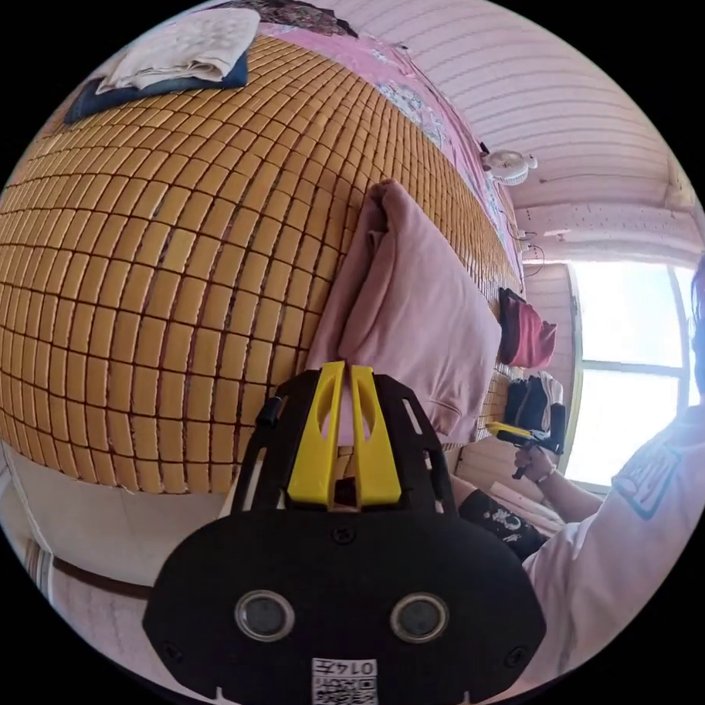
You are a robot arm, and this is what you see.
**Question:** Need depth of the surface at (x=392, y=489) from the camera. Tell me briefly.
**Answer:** In this image, the depth of the surface at (x=392, y=489) is roughly 60 mm.

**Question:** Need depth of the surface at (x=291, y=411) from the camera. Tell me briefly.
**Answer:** In this image, the depth of the surface at (x=291, y=411) is roughly 86 mm.

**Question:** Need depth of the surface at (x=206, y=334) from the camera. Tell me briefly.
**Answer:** In this image, the depth of the surface at (x=206, y=334) is roughly 150 mm.

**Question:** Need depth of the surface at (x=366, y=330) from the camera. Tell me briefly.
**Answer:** In this image, the depth of the surface at (x=366, y=330) is roughly 212 mm.

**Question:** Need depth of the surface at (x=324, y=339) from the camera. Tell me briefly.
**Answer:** In this image, the depth of the surface at (x=324, y=339) is roughly 211 mm.

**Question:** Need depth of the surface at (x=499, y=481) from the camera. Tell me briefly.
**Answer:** In this image, the depth of the surface at (x=499, y=481) is roughly 1321 mm.

